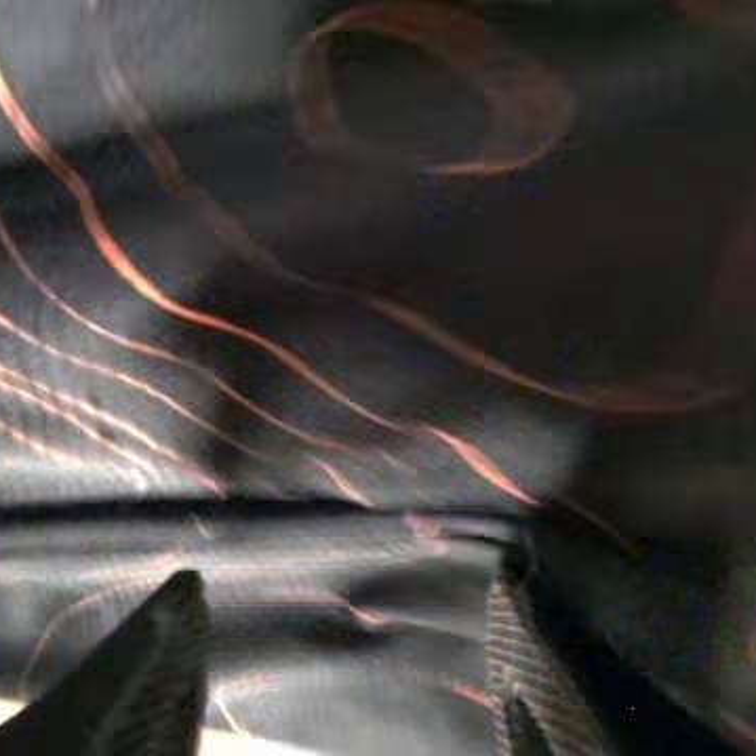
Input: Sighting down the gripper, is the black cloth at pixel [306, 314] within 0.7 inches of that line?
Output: no
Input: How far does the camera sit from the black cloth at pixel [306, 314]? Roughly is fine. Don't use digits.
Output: four inches
